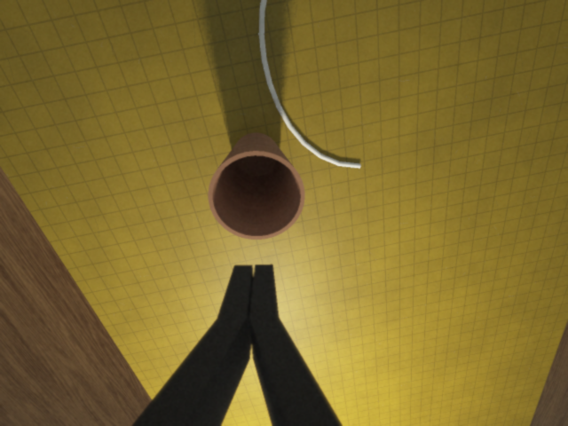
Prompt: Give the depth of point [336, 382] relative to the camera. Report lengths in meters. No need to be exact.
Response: ~0.48 meters.

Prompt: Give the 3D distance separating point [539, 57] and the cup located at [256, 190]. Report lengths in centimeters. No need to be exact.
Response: ~30 centimeters.

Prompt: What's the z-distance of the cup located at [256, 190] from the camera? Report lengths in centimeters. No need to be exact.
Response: ~28 centimeters.

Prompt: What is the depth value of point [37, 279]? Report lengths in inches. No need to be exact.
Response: ~48 inches.

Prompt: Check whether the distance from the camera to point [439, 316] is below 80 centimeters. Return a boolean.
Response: True

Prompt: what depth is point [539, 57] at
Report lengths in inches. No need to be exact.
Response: ~11 inches.

